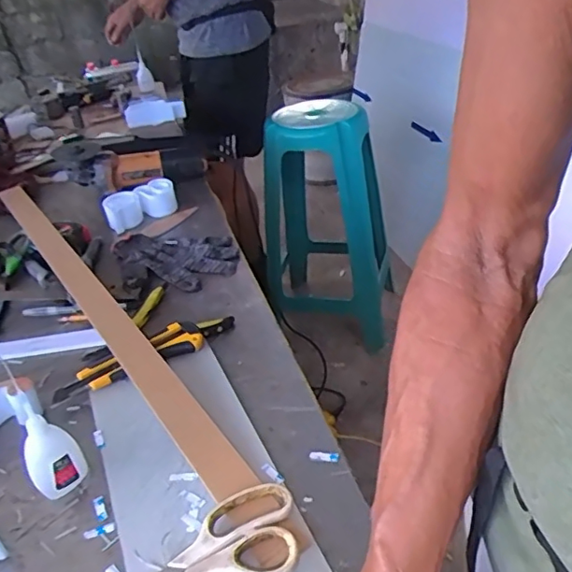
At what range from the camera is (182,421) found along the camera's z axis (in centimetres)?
54.9

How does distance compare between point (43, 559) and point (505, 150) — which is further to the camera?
point (43, 559)

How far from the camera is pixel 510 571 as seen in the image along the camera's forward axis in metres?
0.31

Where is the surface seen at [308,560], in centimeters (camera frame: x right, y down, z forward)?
(1.7, 20.4, 42.1)

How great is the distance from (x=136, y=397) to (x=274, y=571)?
253 mm

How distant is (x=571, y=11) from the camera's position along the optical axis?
0.24 meters

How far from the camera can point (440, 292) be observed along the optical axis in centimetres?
35.6

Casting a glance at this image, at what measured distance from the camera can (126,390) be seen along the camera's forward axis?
60.3cm

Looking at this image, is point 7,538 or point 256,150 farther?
point 256,150

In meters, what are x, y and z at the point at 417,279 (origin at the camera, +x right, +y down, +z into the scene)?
(0.086, -0.004, 0.371)

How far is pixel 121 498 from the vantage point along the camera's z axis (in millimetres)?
484

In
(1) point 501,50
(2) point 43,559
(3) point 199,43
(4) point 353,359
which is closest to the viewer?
(1) point 501,50

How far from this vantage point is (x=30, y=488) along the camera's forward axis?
50.4 centimetres

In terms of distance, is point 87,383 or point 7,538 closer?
point 7,538

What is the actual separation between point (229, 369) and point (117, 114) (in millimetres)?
1075

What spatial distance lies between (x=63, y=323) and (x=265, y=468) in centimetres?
36.1

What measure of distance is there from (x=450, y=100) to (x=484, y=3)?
2.54 m

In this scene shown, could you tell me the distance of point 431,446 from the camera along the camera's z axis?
1.088ft

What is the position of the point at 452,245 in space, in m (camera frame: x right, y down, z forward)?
(0.104, -0.025, 0.354)

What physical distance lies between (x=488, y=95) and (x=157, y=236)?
0.67 m

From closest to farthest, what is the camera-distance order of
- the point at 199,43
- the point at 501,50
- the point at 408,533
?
the point at 501,50
the point at 408,533
the point at 199,43

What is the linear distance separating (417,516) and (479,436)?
0.200 feet

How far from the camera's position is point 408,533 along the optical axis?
31.5 cm
